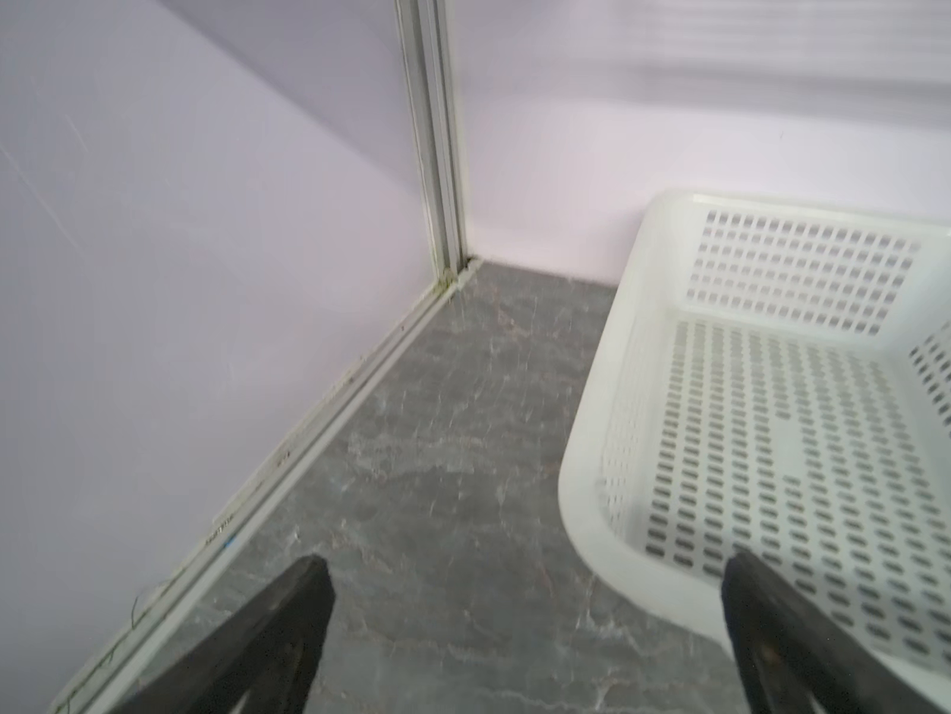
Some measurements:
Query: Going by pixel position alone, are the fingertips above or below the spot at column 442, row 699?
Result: above
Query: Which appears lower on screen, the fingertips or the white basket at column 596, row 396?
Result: the fingertips
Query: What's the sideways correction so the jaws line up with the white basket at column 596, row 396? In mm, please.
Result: 38 millimeters right
